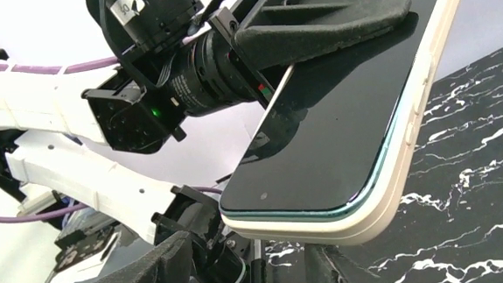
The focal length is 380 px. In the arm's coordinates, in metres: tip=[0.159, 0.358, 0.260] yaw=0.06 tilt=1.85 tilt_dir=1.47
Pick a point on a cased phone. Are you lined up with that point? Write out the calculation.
Cased phone: at (340, 130)
Going straight down, the gripper lands at: (245, 239)
Gap right in the image ≈ 0.051 m
Gap up in the image ≈ 0.004 m
Image right, in the arm's axes = (cos(yaw), sin(yaw)) = (cos(0.06), sin(0.06)) = (0.998, 0.060)
Image up, in the arm's axes = (-sin(yaw), cos(yaw)) = (-0.060, 0.998)
Move = gap right × image right + gap up × image up = 0.051 × (0.998, 0.060) + 0.004 × (-0.060, 0.998) = (0.051, 0.007) m
Goal = tip + move = (0.159, 0.358) + (0.051, 0.007) = (0.210, 0.365) m
Distance to move = √(0.051² + 0.007²) = 0.051 m
Lined up (within 0.02 m)? 0.051 ≥ 0.02, so no
